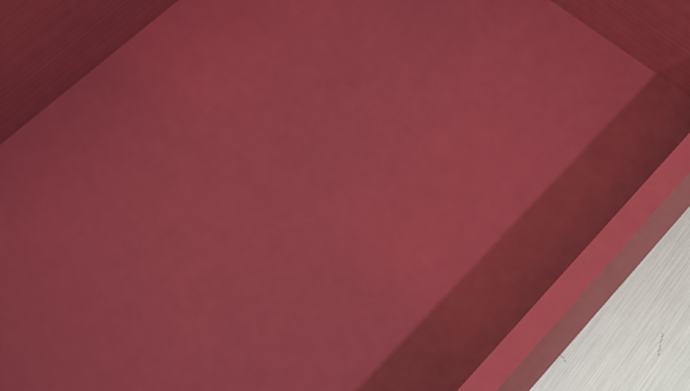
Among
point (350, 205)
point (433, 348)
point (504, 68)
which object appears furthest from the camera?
point (504, 68)

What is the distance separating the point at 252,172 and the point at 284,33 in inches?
2.10

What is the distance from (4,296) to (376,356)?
110 millimetres

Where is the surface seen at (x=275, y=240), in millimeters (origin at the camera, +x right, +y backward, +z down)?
(-21, -334, 14)

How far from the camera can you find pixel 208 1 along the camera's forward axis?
37.5 centimetres

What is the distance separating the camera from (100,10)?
345 millimetres

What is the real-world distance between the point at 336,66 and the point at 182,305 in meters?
0.095

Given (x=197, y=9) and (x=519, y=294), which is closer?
(x=519, y=294)

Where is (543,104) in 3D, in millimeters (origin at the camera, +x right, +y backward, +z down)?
(64, -358, -29)

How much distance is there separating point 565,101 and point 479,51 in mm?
33

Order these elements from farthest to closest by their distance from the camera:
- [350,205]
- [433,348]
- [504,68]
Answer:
[504,68], [350,205], [433,348]

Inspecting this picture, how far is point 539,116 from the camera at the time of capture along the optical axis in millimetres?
356

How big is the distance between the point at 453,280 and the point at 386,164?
0.143ft

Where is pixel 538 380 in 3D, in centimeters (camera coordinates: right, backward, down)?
(5.5, -31.7, 5.3)

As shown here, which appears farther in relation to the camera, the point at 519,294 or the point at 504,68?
the point at 504,68

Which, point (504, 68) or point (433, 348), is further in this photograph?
point (504, 68)

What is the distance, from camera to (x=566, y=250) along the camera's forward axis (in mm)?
334

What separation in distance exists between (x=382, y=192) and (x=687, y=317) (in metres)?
0.098

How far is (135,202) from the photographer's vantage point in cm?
34.0

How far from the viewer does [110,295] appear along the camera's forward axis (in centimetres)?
32.6

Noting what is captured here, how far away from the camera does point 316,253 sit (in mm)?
332

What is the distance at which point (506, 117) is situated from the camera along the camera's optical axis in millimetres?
355

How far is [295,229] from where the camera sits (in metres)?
0.336
